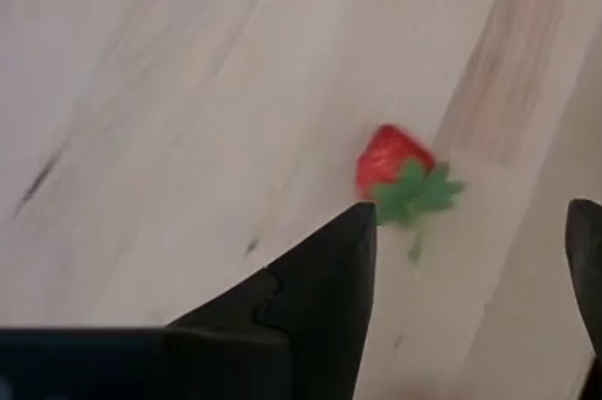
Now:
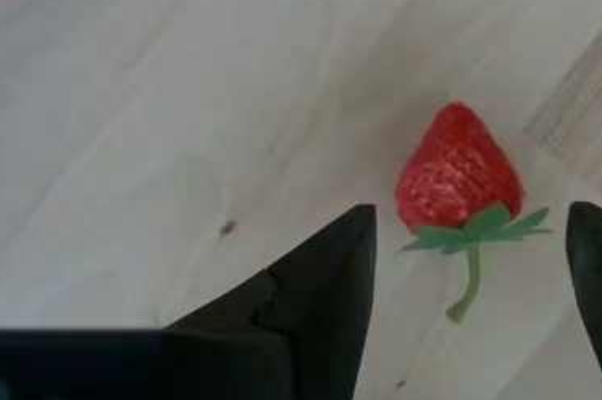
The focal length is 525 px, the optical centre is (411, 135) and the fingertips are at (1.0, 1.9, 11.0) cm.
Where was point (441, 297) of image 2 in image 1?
[404, 251]
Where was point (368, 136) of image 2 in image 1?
[335, 160]
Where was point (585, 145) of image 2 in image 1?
[481, 137]
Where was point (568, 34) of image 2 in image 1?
[447, 72]
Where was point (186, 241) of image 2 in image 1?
[223, 261]
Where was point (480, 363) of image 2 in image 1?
[443, 295]
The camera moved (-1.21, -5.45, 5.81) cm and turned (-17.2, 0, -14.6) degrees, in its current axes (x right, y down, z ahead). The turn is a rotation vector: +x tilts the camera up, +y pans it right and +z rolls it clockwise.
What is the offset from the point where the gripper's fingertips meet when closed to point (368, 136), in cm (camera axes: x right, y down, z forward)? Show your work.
Same point in image 1: (335, 160)
Lens distortion: small
With the camera's turn undone = (335, 160) rotated by (17.2, 0, 14.6) degrees = (349, -20)
Parallax in y = -20 − 136 = -156 px
Pixels from centre = -20 − 135 = -155 px
Depth = (focal length × move down − pixels from centre × move ahead) ÷ parallax = (525 × (-5.45) − (-155) × 5.81) ÷ (-156) = (-2861.25 − (-900.55)) ÷ (-156) = -1960.7 ÷ (-156) = 12.6 cm
Right of the camera = (x − centre x) × depth ÷ focal length = (368 − 411) × 12.6 ÷ 525 = -1.0 cm
Down from the camera = (y − centre y) × depth ÷ focal length = (136 − 135) × 12.6 ÷ 525 = 0.0 cm
From the fingertips = (right, down, depth) − fingertips = (-1.0, 0.0, 12.6) − (1.0, 1.9, 11.0) = (-2.0, -1.9, 1.6) cm
Between the fingers? no
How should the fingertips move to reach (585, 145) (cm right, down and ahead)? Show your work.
Same point in image 1: (481, 137)
Lens distortion: small
With the camera's turn undone = (481, 137) rotated by (17.2, 0, 14.6) degrees = (502, -5)
Parallax in y = -5 − 145 = -150 px
Pixels from centre = -5 − 135 = -140 px
Depth = (focal length × move down − pixels from centre × move ahead) ÷ parallax = (525 × (-5.45) − (-140) × 5.81) ÷ (-150) = (-2861.25 − (-813.4)) ÷ (-150) = -2047.85 ÷ (-150) = 13.7 cm
Right of the camera = (x − centre x) × depth ÷ focal length = (585 − 411) × 13.7 ÷ 525 = 4.5 cm
Down from the camera = (y − centre y) × depth ÷ focal length = (145 − 135) × 13.7 ÷ 525 = 0.3 cm
From the fingertips = (right, down, depth) − fingertips = (4.5, 0.3, 13.7) − (1.0, 1.9, 11.0) = (3.5, -1.6, 2.7) cm
Between the fingers? no
